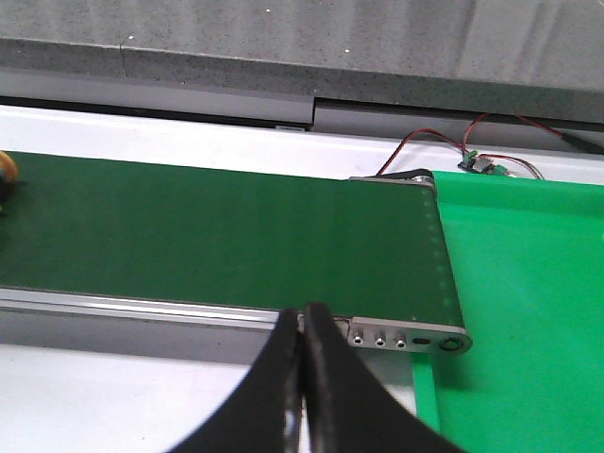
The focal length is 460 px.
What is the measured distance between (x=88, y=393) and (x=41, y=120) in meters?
0.355

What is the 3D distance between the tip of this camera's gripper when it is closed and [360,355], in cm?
24.0

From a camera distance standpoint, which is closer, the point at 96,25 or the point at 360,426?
the point at 360,426

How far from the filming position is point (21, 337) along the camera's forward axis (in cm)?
34.6

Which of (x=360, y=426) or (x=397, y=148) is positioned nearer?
(x=360, y=426)

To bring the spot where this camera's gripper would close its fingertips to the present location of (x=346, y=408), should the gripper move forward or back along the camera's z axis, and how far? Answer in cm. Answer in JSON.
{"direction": "back", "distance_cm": 4.6}

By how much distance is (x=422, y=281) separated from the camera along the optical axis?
0.319m

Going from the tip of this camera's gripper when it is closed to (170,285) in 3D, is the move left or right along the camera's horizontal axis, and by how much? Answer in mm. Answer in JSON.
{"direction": "left", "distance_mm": 91}

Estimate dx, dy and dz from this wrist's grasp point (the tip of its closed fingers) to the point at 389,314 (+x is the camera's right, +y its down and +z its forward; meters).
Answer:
(0.053, 0.032, 0.182)

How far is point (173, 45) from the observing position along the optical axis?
49.7 centimetres

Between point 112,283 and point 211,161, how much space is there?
8.76 inches

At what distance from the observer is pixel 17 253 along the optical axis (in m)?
0.322

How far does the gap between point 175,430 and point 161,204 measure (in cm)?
16.3

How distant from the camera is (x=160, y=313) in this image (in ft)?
0.998

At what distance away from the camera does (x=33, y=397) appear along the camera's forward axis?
317 millimetres

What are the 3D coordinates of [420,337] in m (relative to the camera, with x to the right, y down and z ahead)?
(0.073, 0.077, 0.297)

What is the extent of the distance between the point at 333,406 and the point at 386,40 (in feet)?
1.739

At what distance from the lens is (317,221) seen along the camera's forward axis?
35.7 cm

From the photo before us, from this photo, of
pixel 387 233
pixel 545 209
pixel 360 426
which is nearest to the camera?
pixel 360 426

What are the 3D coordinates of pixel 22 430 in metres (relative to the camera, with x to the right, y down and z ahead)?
(-0.183, 0.138, 0.300)

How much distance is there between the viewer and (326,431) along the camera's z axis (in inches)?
2.65

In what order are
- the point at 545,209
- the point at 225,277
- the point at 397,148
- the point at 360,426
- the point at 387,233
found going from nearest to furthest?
the point at 360,426 < the point at 225,277 < the point at 387,233 < the point at 545,209 < the point at 397,148

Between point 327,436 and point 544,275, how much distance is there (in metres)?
0.393

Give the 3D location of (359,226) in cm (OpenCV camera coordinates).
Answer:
(4.1, 0.8, 35.5)

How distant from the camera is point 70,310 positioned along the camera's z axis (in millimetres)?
308

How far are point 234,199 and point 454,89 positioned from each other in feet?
0.884
